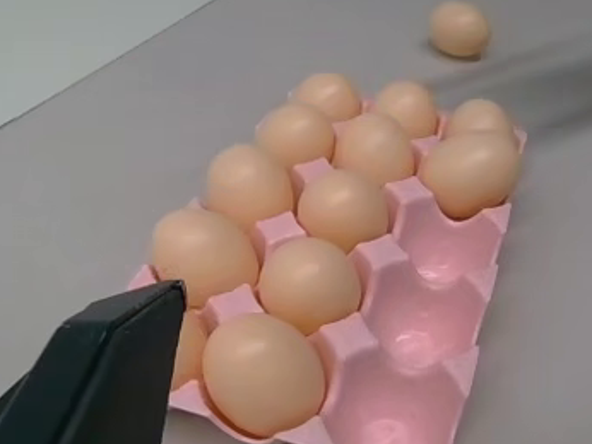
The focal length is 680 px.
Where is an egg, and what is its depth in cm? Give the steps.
Pixel: (262, 368)
Endpoints: (243, 314), (282, 431)
Apparent size = √((282 - 243)² + (431 - 314)²) = 123 px
True size ≈ 4.0 cm
Depth = focal length · true size / apparent size = 680 · 4.0 / 123 = 22.1 cm
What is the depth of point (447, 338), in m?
0.262
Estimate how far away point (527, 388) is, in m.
0.254
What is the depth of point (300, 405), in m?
0.219
